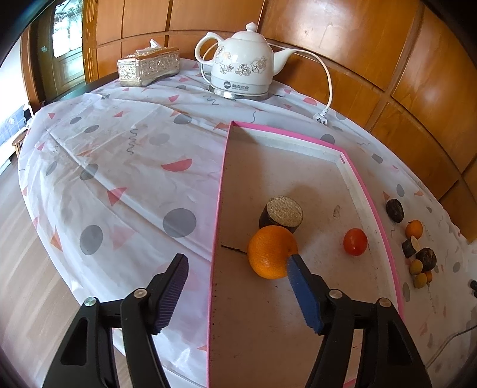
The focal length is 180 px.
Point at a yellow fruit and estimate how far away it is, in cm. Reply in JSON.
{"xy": [272, 244], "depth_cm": 12.3}
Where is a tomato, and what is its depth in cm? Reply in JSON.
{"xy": [355, 241], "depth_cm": 15.5}
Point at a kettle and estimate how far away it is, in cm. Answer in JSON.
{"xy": [244, 64], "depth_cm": 29.2}
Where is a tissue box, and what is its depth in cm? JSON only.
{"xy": [139, 69], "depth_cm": 32.5}
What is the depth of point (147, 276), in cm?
12.7
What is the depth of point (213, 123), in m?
0.274
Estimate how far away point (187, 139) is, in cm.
23.9
